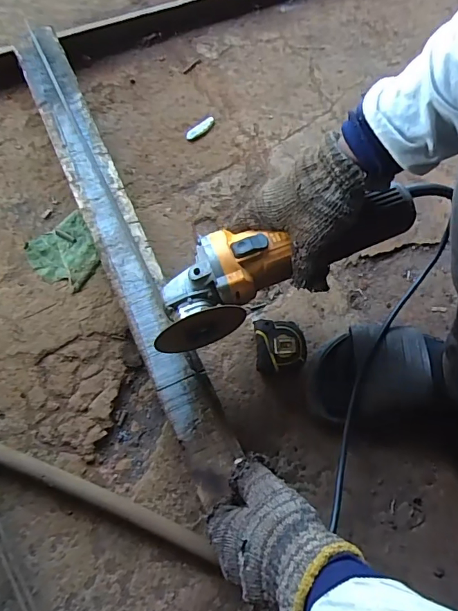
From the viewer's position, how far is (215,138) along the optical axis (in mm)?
616

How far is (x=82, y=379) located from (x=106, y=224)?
180mm

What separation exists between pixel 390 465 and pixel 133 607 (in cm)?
30.8

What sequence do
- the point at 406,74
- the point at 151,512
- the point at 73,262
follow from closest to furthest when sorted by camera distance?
the point at 406,74
the point at 151,512
the point at 73,262

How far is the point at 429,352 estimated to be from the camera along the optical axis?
480 mm

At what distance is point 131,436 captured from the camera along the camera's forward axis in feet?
1.629

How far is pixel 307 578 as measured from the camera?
0.987 ft

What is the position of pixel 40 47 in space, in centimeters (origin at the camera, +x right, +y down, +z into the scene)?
(-24.5, -33.4, 57.2)

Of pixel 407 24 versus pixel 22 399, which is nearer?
pixel 22 399

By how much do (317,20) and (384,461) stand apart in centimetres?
66.3

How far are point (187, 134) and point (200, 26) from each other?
196 millimetres

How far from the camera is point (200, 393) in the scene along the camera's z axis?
0.456 meters

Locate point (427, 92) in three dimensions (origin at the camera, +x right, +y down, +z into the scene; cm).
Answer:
(14.7, -15.8, 32.7)

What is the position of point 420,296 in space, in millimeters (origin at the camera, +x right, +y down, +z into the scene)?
(248, -11, 568)

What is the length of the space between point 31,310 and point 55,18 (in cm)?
47.9

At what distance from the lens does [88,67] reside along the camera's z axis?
635 millimetres

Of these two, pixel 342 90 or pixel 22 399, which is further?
pixel 342 90

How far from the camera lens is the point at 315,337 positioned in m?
0.534

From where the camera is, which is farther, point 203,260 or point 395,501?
point 395,501

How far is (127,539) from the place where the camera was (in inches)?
17.89

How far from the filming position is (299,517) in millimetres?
351

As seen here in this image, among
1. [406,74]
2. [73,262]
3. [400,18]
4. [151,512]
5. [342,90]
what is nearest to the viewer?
[406,74]

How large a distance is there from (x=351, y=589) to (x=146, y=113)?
60.0 centimetres
